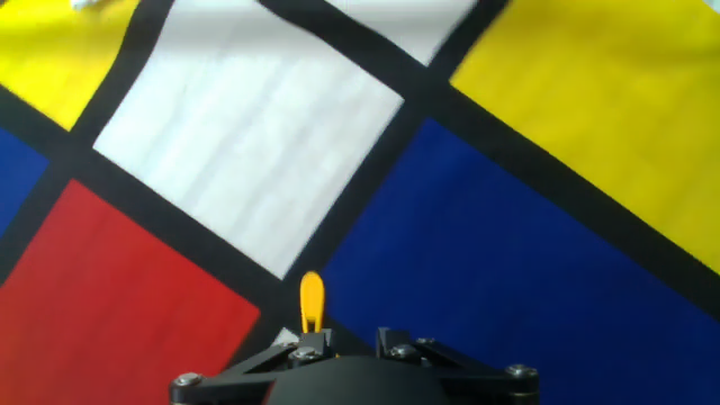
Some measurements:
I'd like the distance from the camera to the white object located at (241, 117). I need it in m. 0.362 metres.
